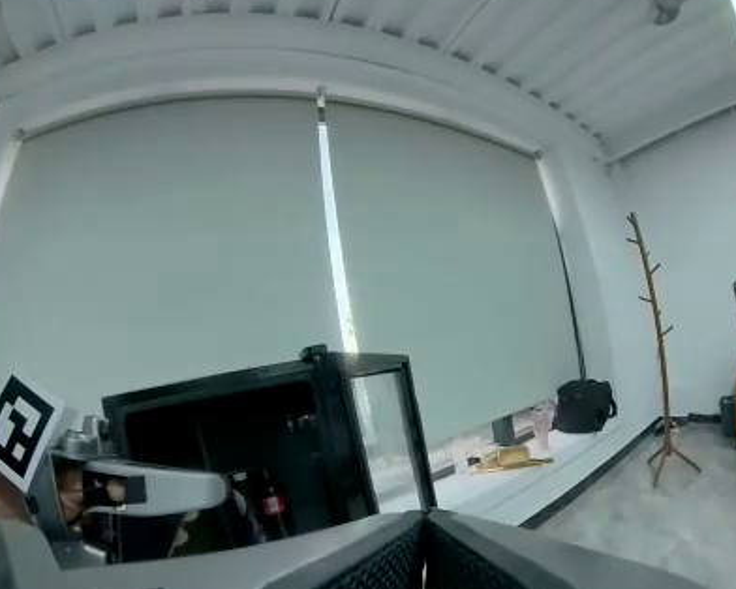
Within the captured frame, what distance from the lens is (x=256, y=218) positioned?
1275mm

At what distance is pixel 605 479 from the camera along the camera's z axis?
115.6 centimetres

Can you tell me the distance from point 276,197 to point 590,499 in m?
2.339

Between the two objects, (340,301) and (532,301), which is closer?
(340,301)

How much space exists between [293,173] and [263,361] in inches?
34.59

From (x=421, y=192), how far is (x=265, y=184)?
0.795m

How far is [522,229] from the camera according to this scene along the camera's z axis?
5.885 feet

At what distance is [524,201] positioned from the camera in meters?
1.892

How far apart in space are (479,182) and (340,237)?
104.5 centimetres

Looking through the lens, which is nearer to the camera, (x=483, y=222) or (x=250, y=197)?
(x=250, y=197)

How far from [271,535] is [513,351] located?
1.490m

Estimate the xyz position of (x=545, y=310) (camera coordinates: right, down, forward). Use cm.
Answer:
(117.9, 6.2, 167.2)

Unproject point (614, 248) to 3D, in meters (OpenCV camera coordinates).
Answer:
(1.997, -0.507, 1.855)

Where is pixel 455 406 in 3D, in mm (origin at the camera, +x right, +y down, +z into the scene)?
(426, 549, 1276)

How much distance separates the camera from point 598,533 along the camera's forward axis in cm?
73.7

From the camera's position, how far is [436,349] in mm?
1335

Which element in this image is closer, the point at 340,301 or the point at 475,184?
the point at 340,301

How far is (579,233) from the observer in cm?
179.1

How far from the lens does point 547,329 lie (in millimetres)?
1634

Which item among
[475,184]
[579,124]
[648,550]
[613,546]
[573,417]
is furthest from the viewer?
[579,124]

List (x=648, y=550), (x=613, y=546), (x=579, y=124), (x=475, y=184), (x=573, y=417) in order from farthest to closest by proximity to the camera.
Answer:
1. (x=579, y=124)
2. (x=475, y=184)
3. (x=573, y=417)
4. (x=613, y=546)
5. (x=648, y=550)

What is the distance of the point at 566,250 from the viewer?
189.3 cm

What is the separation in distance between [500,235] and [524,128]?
0.994 m
